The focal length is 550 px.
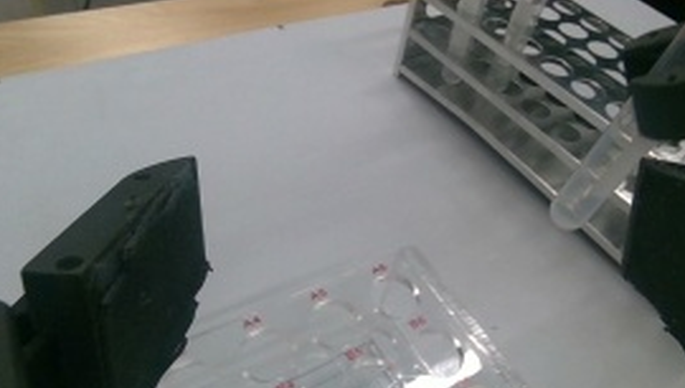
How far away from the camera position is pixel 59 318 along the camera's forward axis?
0.067m

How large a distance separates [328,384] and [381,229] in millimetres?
145

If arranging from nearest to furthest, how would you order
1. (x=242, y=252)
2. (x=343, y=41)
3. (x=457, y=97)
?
1. (x=242, y=252)
2. (x=457, y=97)
3. (x=343, y=41)

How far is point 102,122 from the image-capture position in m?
0.331

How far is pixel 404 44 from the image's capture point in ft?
1.265

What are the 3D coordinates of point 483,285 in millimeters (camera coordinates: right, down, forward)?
(74, 48, 288)

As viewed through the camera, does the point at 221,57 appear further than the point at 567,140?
Yes

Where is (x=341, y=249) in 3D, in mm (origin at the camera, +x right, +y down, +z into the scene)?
(0, 29, 291)

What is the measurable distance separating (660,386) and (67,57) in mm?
428

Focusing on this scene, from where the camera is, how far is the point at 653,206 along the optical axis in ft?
0.293

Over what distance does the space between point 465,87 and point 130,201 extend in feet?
1.050

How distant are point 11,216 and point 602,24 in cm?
36.7

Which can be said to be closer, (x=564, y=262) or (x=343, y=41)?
(x=564, y=262)

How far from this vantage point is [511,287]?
28.9 centimetres

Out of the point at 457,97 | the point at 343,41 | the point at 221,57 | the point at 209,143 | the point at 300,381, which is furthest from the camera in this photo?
the point at 343,41

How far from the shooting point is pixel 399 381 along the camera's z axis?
6.67 inches

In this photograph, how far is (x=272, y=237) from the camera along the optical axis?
0.290 metres

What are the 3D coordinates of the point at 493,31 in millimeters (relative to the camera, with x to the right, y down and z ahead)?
(93, -100, 333)

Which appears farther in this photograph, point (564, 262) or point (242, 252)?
point (564, 262)

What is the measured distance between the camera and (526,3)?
1.067 ft

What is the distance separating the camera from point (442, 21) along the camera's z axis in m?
0.378

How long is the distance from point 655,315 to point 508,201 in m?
0.099
